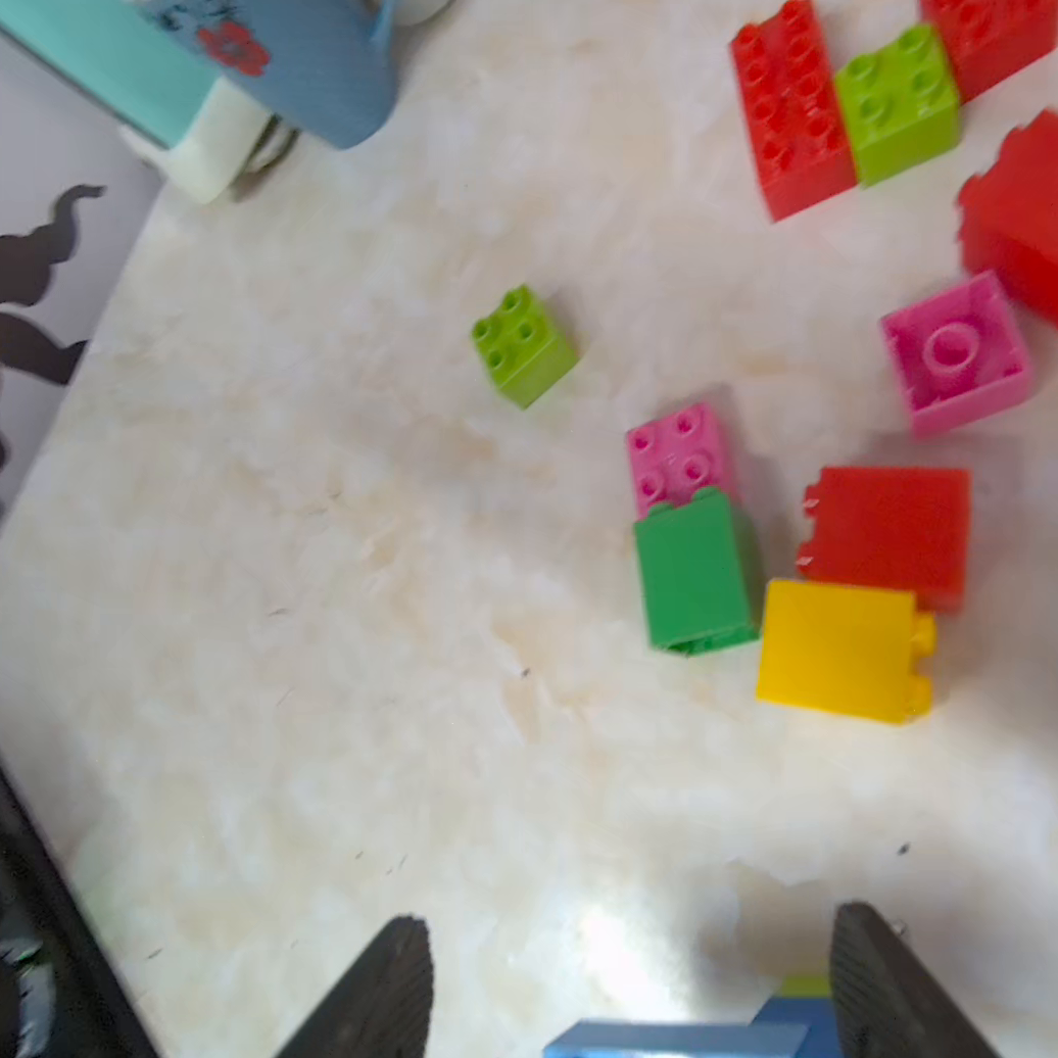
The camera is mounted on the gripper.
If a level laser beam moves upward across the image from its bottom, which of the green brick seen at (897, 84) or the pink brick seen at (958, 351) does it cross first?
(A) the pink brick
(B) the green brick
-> A
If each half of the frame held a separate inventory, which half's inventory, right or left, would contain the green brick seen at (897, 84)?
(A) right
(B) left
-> A
